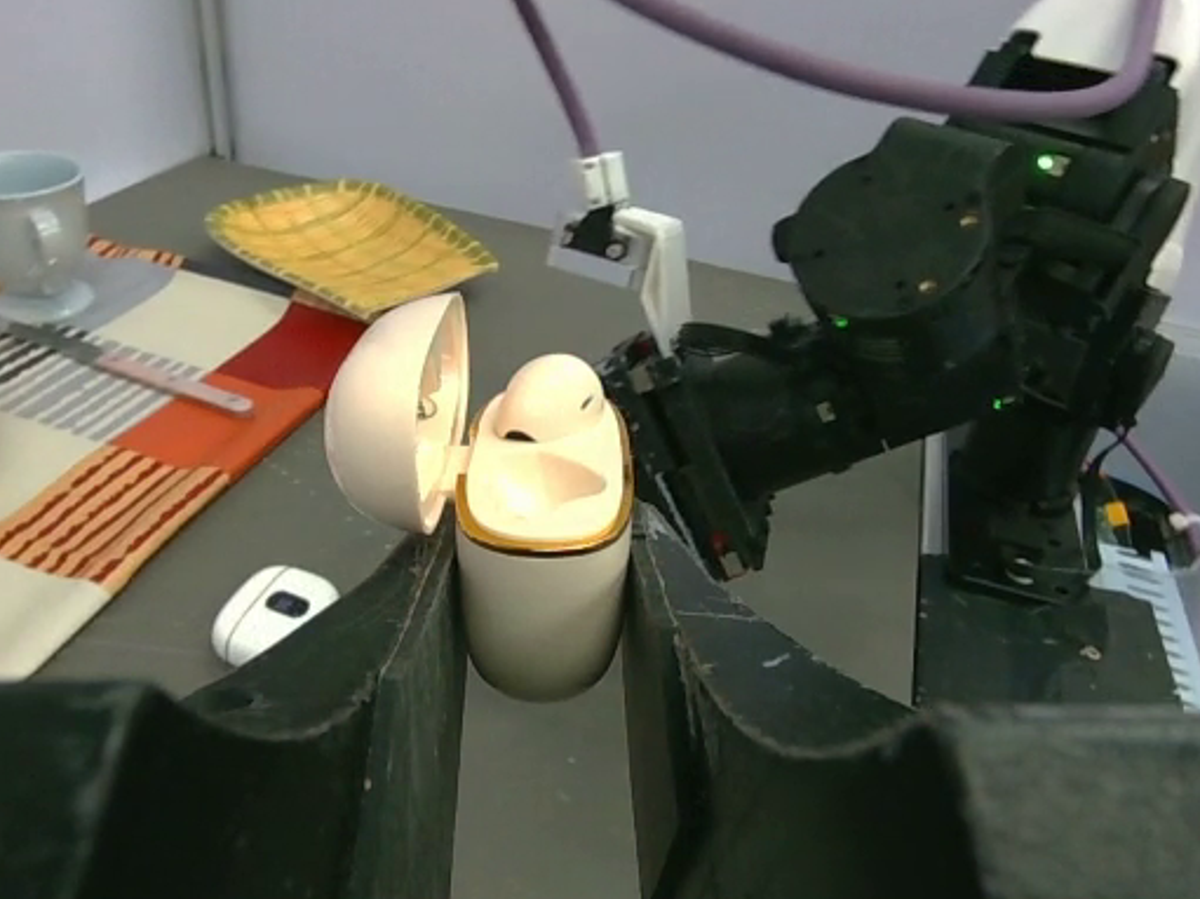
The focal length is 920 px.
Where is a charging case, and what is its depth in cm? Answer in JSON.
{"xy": [538, 489], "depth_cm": 12.2}
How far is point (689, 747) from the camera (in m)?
0.071
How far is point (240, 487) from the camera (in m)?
0.495
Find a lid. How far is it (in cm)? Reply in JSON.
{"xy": [398, 397], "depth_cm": 11.3}
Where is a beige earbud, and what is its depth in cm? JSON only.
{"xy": [555, 395], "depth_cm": 13.3}
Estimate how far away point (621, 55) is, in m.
0.785
